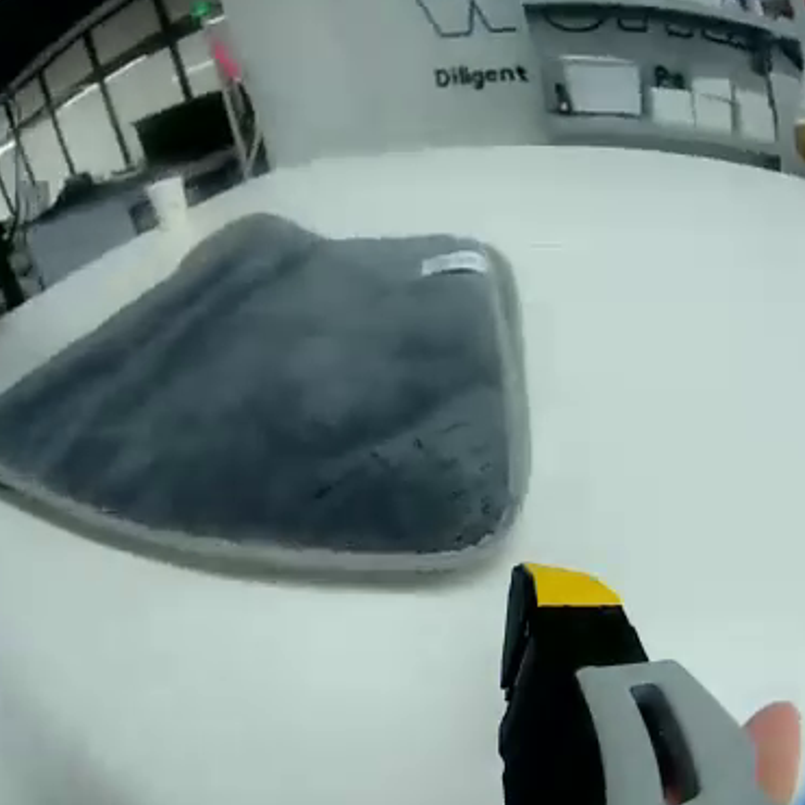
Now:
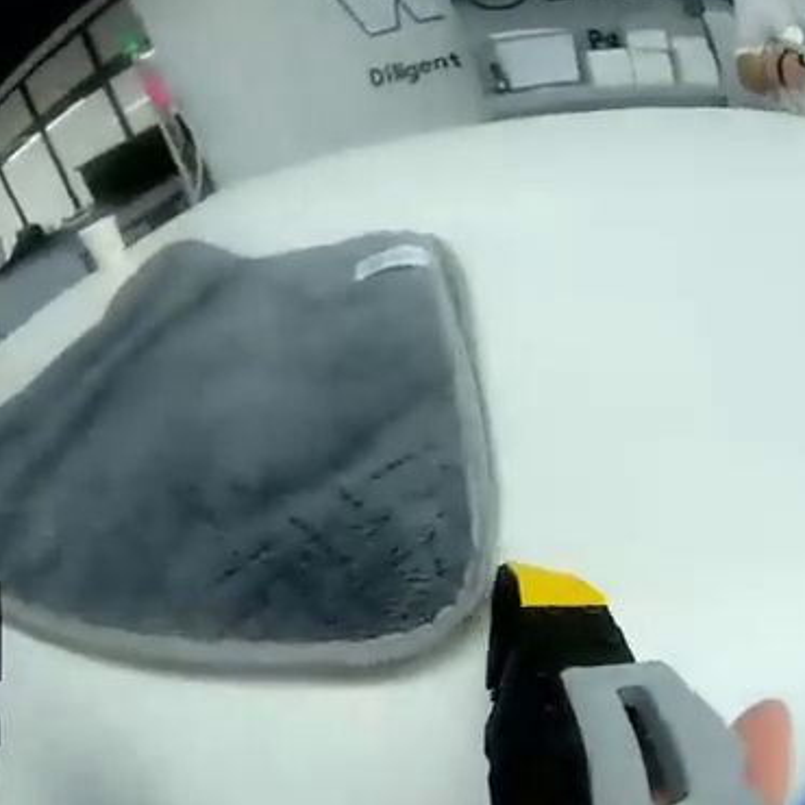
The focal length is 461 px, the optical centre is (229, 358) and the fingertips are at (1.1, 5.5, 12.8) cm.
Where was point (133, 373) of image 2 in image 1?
[217, 326]
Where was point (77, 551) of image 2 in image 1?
[169, 472]
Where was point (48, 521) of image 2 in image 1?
[143, 444]
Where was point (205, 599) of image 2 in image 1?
[294, 515]
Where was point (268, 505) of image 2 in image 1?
[348, 445]
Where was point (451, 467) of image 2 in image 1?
[497, 434]
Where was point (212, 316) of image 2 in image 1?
[291, 286]
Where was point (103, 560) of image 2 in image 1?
[196, 481]
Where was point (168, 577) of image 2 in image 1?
[267, 496]
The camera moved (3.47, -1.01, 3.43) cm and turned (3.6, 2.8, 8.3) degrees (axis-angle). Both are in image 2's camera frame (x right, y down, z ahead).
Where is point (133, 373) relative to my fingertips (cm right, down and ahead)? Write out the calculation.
In image 1: (217, 326)
Lens distortion: small
Without the rotation = (217, 326) rotated by (-3.6, -2.8, -8.3) degrees = (192, 359)
Disparity in x = 192 − 133 = 59 px
Pixels from centre = 192 − 229 = -37 px
Depth = (focal length × move right − pixels from centre × move ahead) / disparity = (461 × 3.47 − (-37) × 3.43) / 59 = (1599.67 − (-126.91)) / 59 = 1726.58 / 59 = 29.3 cm
Right of the camera = (x − centre x) × depth / focal length = (133 − 229) × 29.3 / 461 = -6.1 cm
Down from the camera = (y − centre y) × depth / focal length = (373 − 358) × 29.3 / 461 = 1.0 cm
Offset = (right, down, depth) − fingertips = (-6.1, 1.0, 29.3) − (1.1, 5.5, 12.8) = (-7.2, -4.5, 16.5) cm
Would closing now pinch that exact spot? no
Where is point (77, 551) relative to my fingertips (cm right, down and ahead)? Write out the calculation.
In image 1: (169, 472)
Lens distortion: too large to triangulate
Estimated depth ≈ 17.4 cm
Right of the camera ≈ -6.4 cm
Down from the camera ≈ 8.1 cm
Offset = (right, down, depth) − fingertips = (-6.4, 8.1, 17.4) − (1.1, 5.5, 12.8) = (-7.5, 2.6, 4.6) cm
Would closing now pinch that exact spot? no
